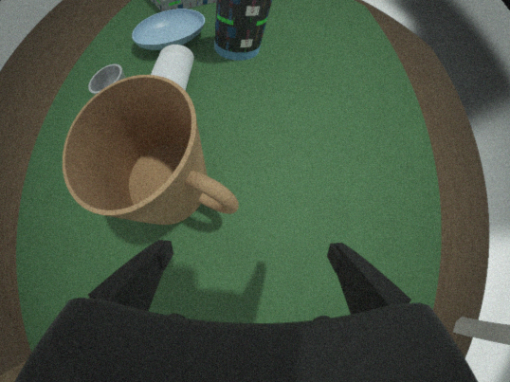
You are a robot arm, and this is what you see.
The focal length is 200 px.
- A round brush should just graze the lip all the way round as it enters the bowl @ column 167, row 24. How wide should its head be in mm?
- 114 mm.
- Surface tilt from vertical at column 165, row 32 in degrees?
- 90 deg.
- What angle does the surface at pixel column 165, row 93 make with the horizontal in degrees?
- 90 deg.
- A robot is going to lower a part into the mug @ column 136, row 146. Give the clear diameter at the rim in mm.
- 86 mm.
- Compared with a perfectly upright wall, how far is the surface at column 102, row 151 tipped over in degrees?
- 0 deg.
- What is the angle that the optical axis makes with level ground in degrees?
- 74 deg.
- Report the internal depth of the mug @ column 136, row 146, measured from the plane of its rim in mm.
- 105 mm.
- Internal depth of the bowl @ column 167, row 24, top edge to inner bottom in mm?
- 24 mm.
